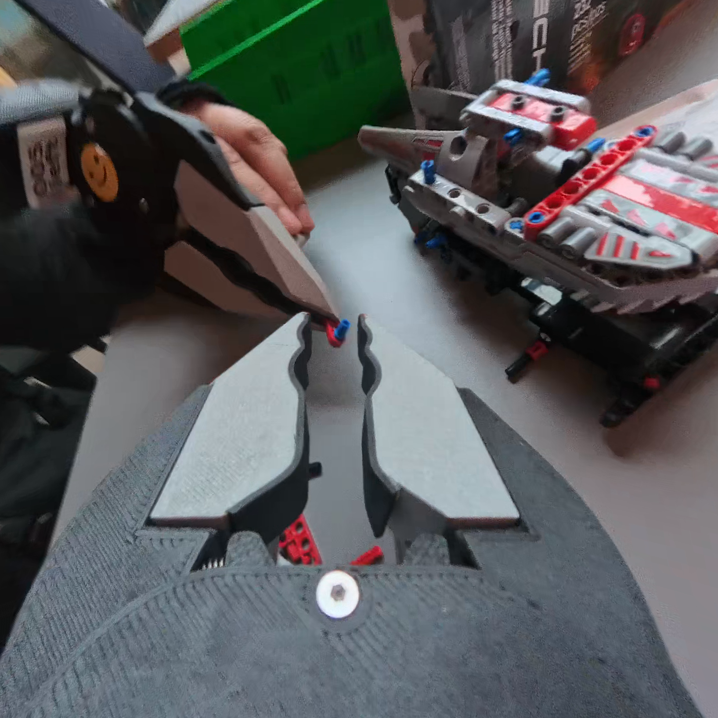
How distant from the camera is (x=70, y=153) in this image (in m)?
0.170

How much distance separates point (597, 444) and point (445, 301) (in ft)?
0.334

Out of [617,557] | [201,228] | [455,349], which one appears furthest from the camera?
[455,349]

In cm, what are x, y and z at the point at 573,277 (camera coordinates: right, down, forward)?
(7.3, -2.8, 12.7)

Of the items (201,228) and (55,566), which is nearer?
(55,566)

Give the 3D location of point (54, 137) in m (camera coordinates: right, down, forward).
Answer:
(-0.146, -0.106, 0.156)

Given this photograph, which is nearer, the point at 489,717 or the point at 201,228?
the point at 489,717

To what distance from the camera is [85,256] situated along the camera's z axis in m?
0.304

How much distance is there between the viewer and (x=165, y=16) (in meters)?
0.677

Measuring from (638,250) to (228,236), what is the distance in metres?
0.158

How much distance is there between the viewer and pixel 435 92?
0.588 ft

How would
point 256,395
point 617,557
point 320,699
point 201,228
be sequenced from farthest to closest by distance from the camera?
point 201,228
point 256,395
point 617,557
point 320,699

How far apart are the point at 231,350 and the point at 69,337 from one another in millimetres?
222

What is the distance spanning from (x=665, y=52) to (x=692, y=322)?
227 millimetres

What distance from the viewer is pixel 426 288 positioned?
220 mm

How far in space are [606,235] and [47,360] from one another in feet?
1.831

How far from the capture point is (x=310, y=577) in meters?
0.052

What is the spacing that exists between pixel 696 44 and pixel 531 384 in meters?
0.267

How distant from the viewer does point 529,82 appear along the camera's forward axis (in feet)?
0.448

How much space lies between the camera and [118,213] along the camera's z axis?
0.587ft

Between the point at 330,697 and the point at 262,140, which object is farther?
the point at 262,140

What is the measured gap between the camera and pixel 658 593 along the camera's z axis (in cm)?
12.5

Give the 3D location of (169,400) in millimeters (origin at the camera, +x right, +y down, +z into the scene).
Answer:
(-140, 30, 250)
